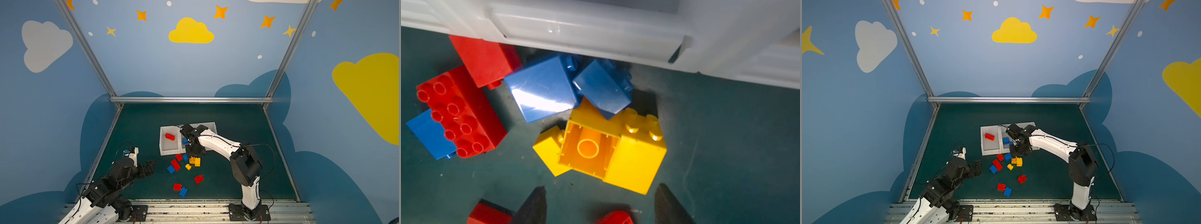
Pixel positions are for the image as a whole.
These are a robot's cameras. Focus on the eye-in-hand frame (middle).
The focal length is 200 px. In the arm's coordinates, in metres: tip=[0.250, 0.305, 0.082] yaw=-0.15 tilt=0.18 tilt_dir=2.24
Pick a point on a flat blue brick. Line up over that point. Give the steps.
Flat blue brick: at (430, 136)
Where the gripper would land: (599, 152)
Offset right in the picture ≈ -0.142 m
Offset up in the picture ≈ -0.015 m (measured in the arm's xy plane; from this camera angle, the point appears above the landing spot)
Picture right, in the arm's axes = (cos(yaw), sin(yaw)) = (cos(-0.15), sin(-0.15)) = (0.989, -0.149)
Picture up, in the arm's axes = (-sin(yaw), cos(yaw)) = (0.149, 0.989)
Move = offset right × picture right + offset up × picture up = -0.142 × (0.989, -0.149) + (-0.015) × (0.149, 0.989) = (-0.143, 0.006) m
New position = tip + move = (0.250, 0.305) + (-0.143, 0.006) = (0.107, 0.311) m
Length of the move = √((-0.143)² + 0.006²) = 0.143 m
Already lined up (within 0.02 m)? 0.143 ≥ 0.02, so no
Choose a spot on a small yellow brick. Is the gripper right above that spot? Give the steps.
Small yellow brick: at (549, 148)
Where the gripper would land: (599, 152)
Offset right in the picture ≈ -0.042 m
Offset up in the picture ≈ -0.018 m
Picture right, in the arm's axes = (cos(yaw), sin(yaw)) = (cos(-0.15), sin(-0.15)) = (0.989, -0.149)
Picture up, in the arm's axes = (-sin(yaw), cos(yaw)) = (0.149, 0.989)
Move = offset right × picture right + offset up × picture up = -0.042 × (0.989, -0.149) + (-0.018) × (0.149, 0.989) = (-0.044, -0.012) m
New position = tip + move = (0.250, 0.305) + (-0.044, -0.012) = (0.206, 0.293) m
Length of the move = √((-0.044)² + (-0.012)²) = 0.046 m
Lined up (within 0.02 m)? 0.046 ≥ 0.02, so no
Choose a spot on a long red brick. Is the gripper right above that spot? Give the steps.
Long red brick: at (462, 115)
Where the gripper would land: (599, 152)
Offset right in the picture ≈ -0.105 m
Offset up in the picture ≈ 0.007 m
Picture right, in the arm's axes = (cos(yaw), sin(yaw)) = (cos(-0.15), sin(-0.15)) = (0.989, -0.149)
Picture up, in the arm's axes = (-sin(yaw), cos(yaw)) = (0.149, 0.989)
Move = offset right × picture right + offset up × picture up = -0.105 × (0.989, -0.149) + 0.007 × (0.149, 0.989) = (-0.103, 0.023) m
New position = tip + move = (0.250, 0.305) + (-0.103, 0.023) = (0.147, 0.328) m
Length of the move = √((-0.103)² + 0.023²) = 0.106 m
Lined up (within 0.02 m)? 0.106 ≥ 0.02, so no
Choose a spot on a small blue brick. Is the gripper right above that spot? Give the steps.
Small blue brick: at (603, 89)
Where the gripper would land: (599, 152)
Offset right in the picture ≈ 0.002 m
Offset up in the picture ≈ 0.037 m
Picture right, in the arm's axes = (cos(yaw), sin(yaw)) = (cos(-0.15), sin(-0.15)) = (0.989, -0.149)
Picture up, in the arm's axes = (-sin(yaw), cos(yaw)) = (0.149, 0.989)
Move = offset right × picture right + offset up × picture up = 0.002 × (0.989, -0.149) + 0.037 × (0.149, 0.989) = (0.007, 0.036) m
New position = tip + move = (0.250, 0.305) + (0.007, 0.036) = (0.257, 0.341) m
Length of the move = √(0.007² + 0.036²) = 0.037 m
Lined up (within 0.02 m)? 0.037 ≥ 0.02, so no
